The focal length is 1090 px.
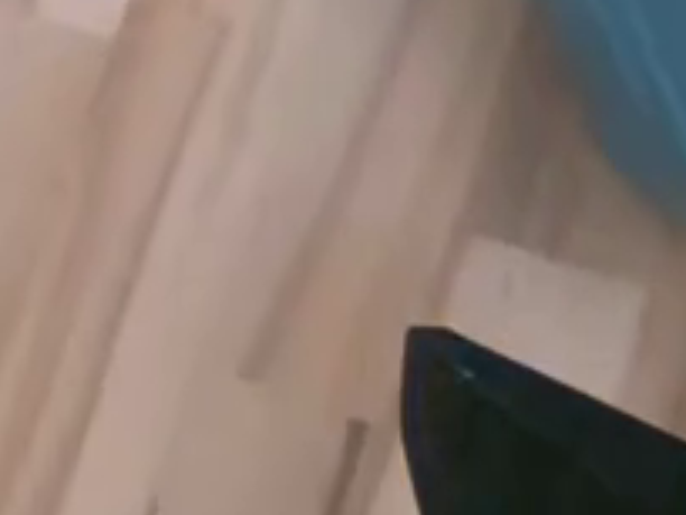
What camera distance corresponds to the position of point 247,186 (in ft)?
0.889

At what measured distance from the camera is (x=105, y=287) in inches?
10.55

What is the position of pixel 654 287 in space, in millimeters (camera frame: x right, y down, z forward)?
(69, 7, 275)

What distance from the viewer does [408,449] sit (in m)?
0.112

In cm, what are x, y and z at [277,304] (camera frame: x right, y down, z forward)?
(-1.7, 1.1, 27.0)

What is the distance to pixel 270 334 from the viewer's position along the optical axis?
10.63 inches

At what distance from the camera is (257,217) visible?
0.271 m

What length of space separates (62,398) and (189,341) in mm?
35

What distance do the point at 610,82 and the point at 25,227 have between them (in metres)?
0.139

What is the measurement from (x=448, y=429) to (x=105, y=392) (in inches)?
7.11

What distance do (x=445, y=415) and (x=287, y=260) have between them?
6.79 inches

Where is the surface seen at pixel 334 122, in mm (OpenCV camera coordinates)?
(-3, -33, 273)

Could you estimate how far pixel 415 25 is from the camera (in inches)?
10.80

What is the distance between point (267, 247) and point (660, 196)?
8.8 cm

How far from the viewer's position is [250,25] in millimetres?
272

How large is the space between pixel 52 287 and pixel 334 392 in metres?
0.074

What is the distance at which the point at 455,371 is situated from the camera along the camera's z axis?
0.324ft

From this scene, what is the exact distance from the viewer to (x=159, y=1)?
10.67 inches
